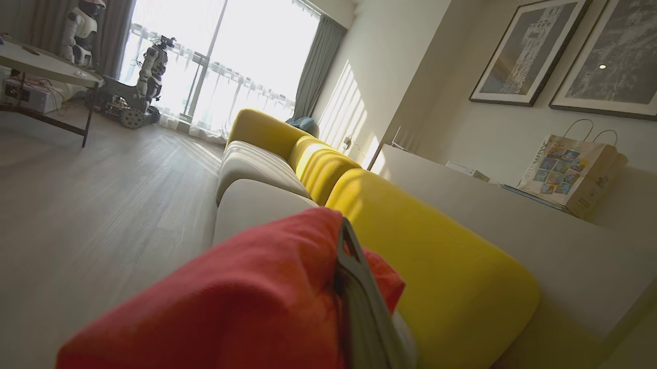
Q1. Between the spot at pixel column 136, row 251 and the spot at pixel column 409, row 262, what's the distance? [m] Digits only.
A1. 1.13

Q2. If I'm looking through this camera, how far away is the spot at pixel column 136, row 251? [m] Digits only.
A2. 1.09

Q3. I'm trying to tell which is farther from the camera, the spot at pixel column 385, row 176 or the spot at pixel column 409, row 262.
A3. spot at pixel column 385, row 176

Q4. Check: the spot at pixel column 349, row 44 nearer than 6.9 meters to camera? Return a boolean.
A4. true

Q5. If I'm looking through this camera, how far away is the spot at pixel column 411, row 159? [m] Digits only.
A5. 1.56

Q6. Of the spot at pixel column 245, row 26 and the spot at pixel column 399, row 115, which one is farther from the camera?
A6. spot at pixel column 245, row 26

